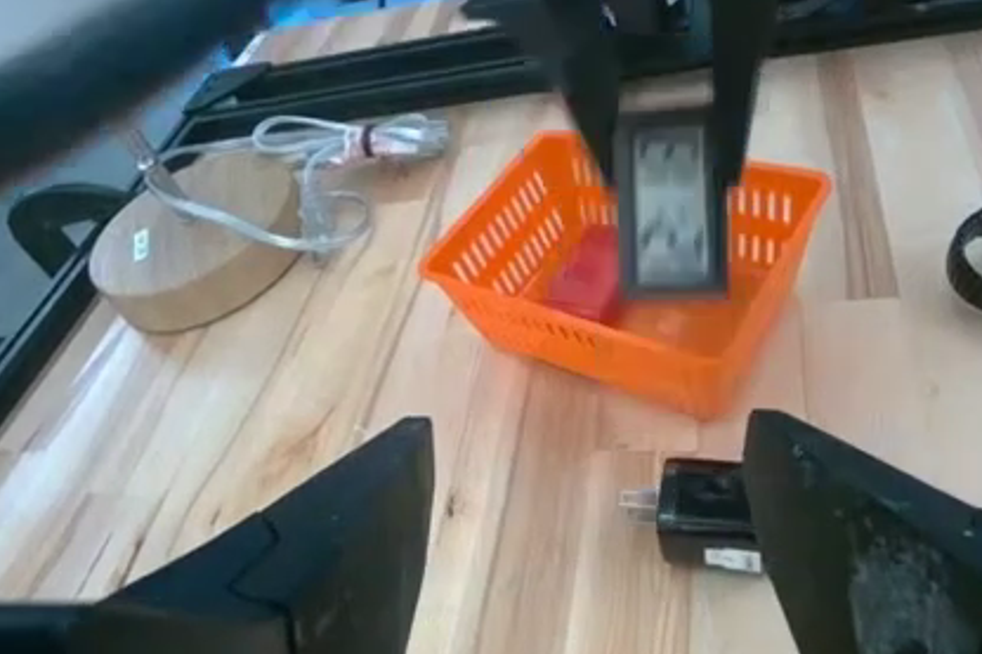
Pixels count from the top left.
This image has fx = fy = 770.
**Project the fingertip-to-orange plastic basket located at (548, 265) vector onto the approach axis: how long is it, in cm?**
30.0 centimetres

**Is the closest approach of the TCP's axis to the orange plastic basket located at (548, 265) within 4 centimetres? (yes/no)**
no

